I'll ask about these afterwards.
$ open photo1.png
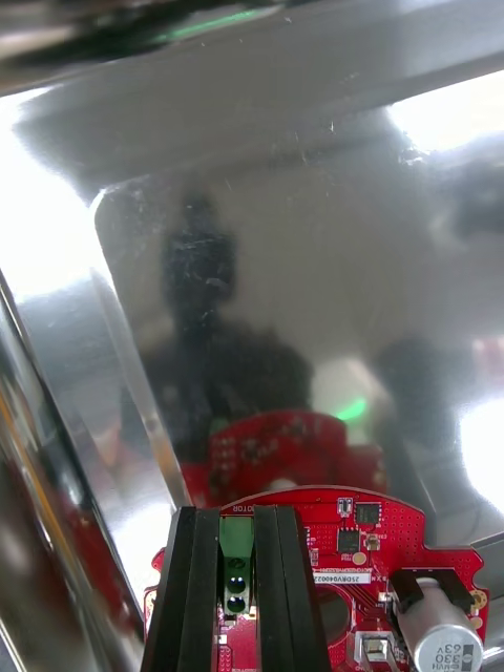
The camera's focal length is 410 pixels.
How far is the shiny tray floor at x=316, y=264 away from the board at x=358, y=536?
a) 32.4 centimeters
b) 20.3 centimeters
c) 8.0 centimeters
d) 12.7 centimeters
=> c
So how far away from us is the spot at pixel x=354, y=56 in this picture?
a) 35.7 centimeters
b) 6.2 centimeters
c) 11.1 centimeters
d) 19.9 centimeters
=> c
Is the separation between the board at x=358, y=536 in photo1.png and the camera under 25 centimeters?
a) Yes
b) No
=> a
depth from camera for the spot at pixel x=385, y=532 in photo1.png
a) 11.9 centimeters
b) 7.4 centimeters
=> a
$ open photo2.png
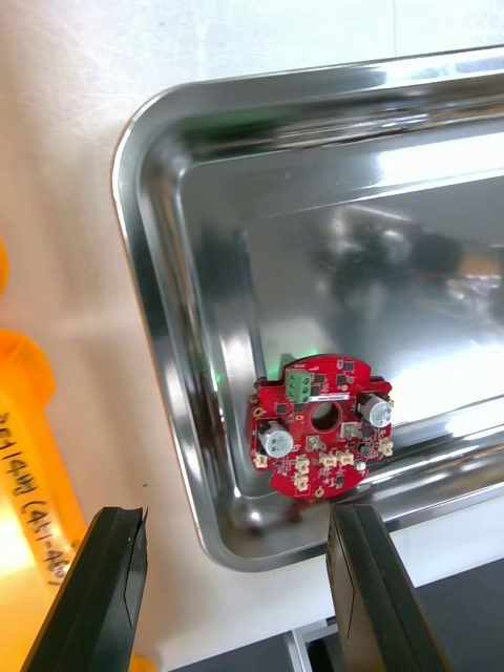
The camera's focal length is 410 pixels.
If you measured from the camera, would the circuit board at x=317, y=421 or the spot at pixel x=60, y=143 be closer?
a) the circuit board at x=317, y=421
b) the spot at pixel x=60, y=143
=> b
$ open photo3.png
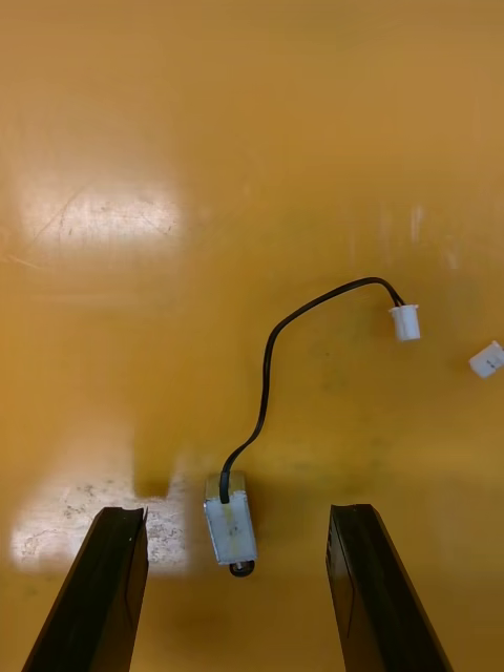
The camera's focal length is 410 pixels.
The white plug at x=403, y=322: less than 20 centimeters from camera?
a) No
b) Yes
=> b
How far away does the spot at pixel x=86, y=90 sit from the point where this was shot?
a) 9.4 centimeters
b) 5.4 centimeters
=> a
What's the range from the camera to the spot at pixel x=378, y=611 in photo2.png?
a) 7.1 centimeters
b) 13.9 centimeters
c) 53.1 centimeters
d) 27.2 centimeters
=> a
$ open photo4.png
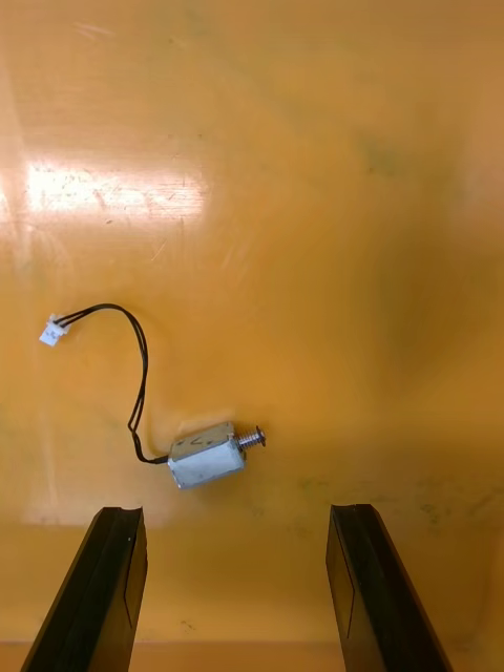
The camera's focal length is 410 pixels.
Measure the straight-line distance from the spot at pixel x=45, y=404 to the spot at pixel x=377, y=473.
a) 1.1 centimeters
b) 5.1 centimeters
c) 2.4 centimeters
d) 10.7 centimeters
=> d
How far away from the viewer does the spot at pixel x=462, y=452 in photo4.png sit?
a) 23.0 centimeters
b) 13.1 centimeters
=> b
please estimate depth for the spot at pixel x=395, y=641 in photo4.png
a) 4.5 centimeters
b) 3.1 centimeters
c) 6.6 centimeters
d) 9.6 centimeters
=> c
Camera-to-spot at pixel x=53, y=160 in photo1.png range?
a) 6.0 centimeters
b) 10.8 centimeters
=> b
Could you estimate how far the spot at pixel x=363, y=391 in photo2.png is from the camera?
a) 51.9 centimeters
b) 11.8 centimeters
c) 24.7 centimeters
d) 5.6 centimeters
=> c
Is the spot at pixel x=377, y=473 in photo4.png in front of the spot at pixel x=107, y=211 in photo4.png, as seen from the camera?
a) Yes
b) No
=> b
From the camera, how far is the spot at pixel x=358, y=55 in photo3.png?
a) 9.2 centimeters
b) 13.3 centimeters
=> a
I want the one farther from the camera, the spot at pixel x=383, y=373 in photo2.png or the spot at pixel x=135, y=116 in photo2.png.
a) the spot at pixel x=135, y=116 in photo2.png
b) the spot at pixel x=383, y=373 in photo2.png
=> b
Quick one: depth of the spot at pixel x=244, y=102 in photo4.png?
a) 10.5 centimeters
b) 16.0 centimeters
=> a
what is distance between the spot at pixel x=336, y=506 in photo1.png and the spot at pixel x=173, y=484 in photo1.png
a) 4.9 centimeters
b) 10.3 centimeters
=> a
